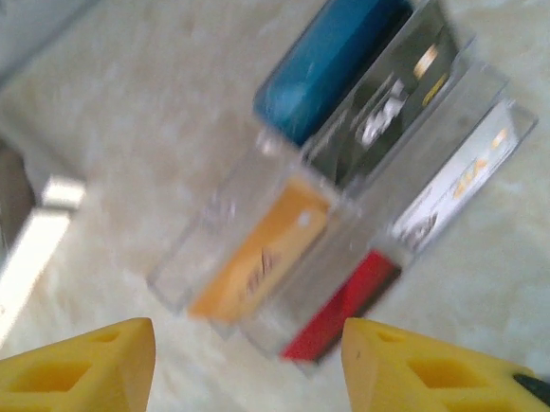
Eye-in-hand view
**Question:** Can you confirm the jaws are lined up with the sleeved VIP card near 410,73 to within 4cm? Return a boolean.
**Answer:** False

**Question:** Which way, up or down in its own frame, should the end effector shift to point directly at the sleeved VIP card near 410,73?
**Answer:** Up

